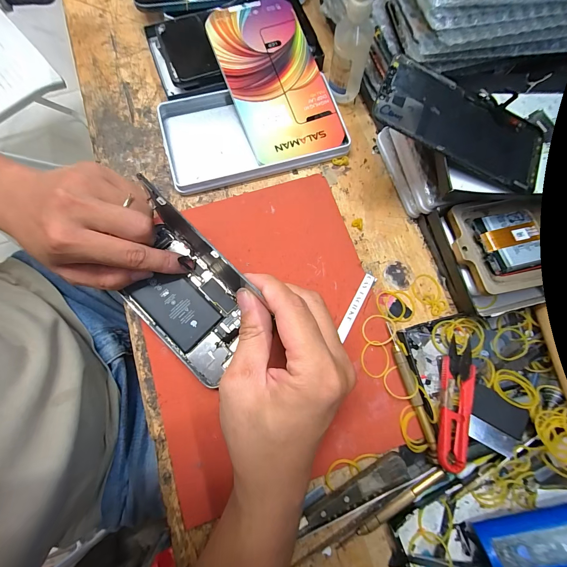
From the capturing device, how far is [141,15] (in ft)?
1.057

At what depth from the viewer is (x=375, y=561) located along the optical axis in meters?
0.211

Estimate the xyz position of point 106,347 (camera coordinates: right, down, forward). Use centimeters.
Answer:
(-22.3, 8.0, 35.2)

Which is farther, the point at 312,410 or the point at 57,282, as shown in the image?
the point at 57,282

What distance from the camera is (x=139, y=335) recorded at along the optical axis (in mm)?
246

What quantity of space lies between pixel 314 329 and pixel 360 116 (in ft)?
0.868

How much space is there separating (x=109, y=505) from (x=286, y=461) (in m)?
0.340

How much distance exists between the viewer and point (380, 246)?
0.272 m

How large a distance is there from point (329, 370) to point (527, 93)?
0.289 metres

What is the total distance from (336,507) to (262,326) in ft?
0.511

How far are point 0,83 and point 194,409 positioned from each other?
0.910m

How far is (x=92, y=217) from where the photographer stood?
0.644 ft

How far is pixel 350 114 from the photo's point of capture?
1.004 ft

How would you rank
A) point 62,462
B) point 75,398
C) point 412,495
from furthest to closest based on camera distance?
point 75,398 > point 62,462 > point 412,495

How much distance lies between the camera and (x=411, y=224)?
0.277 meters

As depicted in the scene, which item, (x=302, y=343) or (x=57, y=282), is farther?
(x=57, y=282)

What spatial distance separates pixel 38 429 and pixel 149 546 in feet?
2.191

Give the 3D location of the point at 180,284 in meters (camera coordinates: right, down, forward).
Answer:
(-0.091, 0.001, 0.246)

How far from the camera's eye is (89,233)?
7.85 inches

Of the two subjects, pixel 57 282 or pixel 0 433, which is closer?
pixel 0 433

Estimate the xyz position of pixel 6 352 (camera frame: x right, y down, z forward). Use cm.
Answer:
(-25.4, 6.3, 25.6)

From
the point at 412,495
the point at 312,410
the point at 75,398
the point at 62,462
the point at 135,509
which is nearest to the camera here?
the point at 312,410

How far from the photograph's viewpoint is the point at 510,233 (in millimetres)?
234
